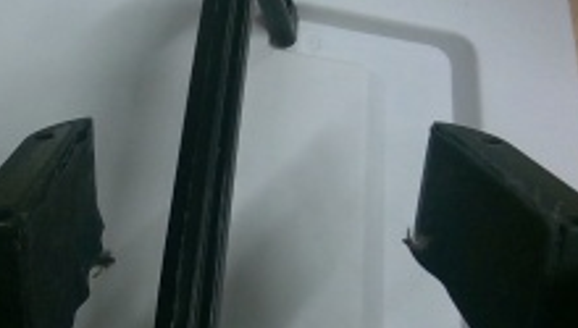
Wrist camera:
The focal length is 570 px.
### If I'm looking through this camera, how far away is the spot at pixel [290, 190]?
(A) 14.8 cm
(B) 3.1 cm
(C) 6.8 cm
A

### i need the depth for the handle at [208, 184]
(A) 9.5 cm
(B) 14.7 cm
A

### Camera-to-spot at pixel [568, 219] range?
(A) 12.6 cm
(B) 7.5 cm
B

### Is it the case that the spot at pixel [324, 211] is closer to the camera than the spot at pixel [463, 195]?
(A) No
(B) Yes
A

